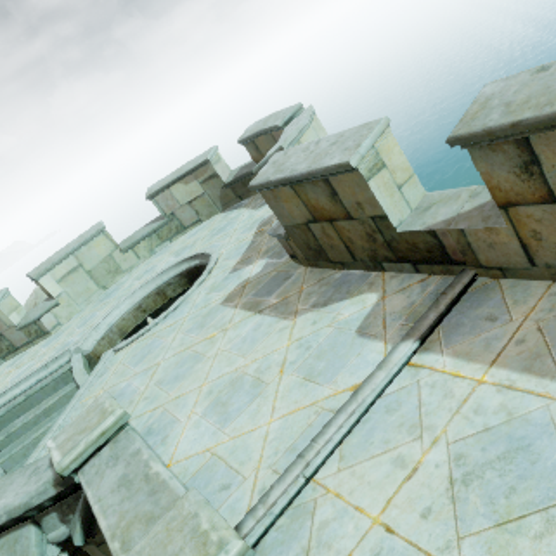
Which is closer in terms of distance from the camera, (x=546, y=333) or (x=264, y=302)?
(x=546, y=333)

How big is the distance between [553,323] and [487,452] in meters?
1.18

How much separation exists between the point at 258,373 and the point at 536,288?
10.0 ft

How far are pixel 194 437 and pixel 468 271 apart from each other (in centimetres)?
323

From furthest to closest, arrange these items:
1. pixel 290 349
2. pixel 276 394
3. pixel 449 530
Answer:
pixel 290 349, pixel 276 394, pixel 449 530

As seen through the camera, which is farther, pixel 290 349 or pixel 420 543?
pixel 290 349

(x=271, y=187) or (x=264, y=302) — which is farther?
(x=264, y=302)

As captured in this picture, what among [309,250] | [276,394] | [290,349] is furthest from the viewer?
[309,250]

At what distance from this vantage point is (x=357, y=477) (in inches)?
157

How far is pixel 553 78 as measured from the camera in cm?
352

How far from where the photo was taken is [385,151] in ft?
17.9

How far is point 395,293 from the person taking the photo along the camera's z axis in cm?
577

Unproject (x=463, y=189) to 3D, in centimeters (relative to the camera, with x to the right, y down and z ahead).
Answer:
(181, -86, 522)

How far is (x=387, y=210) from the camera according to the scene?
5.50 metres

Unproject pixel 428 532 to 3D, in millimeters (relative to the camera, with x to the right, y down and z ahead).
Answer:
(891, 1480, 3258)

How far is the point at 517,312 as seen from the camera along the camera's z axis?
433cm

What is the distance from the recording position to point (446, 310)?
4856mm

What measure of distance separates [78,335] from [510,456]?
444 inches

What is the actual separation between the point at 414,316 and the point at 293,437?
1.58 metres

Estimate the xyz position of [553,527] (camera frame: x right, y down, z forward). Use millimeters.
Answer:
(1424, 1279, 2816)

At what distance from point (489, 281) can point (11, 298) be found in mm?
13362

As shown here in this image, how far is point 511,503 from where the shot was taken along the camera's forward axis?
3069 mm

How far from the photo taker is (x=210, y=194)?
15.0m
